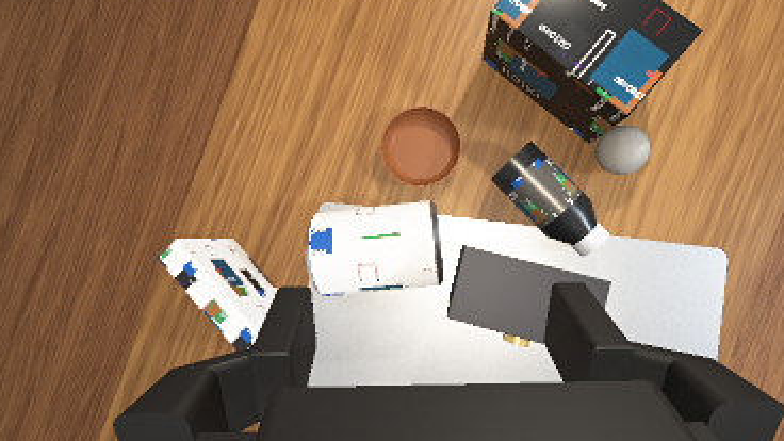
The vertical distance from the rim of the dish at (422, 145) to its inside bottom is 0.016 m.
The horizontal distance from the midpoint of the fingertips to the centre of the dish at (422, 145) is 0.110 m.
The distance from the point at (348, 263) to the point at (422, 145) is 0.141 m.
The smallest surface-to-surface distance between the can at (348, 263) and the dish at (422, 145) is 0.018 m.
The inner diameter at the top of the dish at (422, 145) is 0.072 m.
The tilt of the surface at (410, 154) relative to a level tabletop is 0°.
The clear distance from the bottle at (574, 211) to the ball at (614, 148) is 0.029 m.
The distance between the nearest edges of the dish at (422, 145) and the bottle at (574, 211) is 0.033 m.
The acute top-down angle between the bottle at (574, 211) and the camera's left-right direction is 47°.
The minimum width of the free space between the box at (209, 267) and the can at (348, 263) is 0.041 m.
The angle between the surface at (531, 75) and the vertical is 0°.
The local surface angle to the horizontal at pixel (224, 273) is 90°.
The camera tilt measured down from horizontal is 82°.
